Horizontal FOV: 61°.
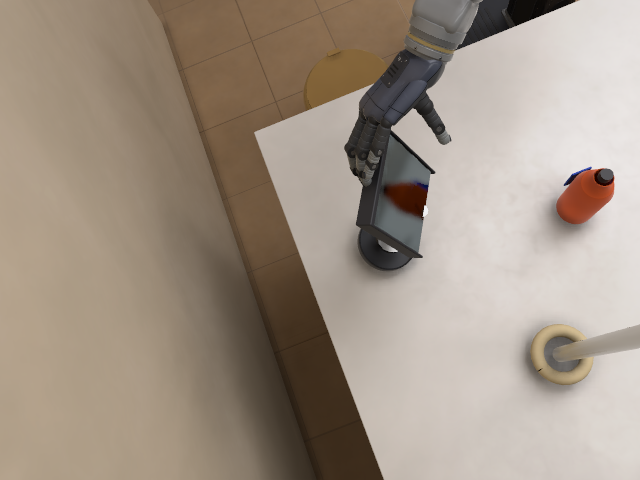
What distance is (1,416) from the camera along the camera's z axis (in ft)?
1.601

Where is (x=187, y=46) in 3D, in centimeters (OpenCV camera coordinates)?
(-54.3, -79.2, 224.1)

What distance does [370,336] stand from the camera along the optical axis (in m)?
1.005

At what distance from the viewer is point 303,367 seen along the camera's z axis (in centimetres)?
183.5

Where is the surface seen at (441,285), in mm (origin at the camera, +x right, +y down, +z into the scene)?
(225, 84, 1013)

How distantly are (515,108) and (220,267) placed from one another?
0.900 metres

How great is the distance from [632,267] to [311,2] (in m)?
1.708

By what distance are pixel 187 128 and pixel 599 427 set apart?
1.540 m

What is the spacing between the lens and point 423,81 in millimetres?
624

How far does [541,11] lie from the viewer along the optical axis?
1.582 meters

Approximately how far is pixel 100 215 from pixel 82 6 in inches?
25.01

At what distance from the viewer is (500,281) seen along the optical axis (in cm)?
100.0

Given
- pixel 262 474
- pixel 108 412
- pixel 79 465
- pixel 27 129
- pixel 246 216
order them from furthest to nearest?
pixel 246 216, pixel 262 474, pixel 27 129, pixel 108 412, pixel 79 465

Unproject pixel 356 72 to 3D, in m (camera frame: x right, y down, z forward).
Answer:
(0.118, -0.543, 1.775)

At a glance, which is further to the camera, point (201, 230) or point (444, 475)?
point (201, 230)

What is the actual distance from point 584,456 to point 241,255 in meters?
1.319

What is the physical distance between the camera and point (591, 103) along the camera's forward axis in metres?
1.068

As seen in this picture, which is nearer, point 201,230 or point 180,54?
point 201,230

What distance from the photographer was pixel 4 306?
1.811 ft

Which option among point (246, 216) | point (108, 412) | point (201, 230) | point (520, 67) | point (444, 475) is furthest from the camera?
point (246, 216)

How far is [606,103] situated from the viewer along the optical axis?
41.89 inches

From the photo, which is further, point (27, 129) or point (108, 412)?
point (27, 129)

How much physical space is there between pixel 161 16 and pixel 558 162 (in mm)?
1858
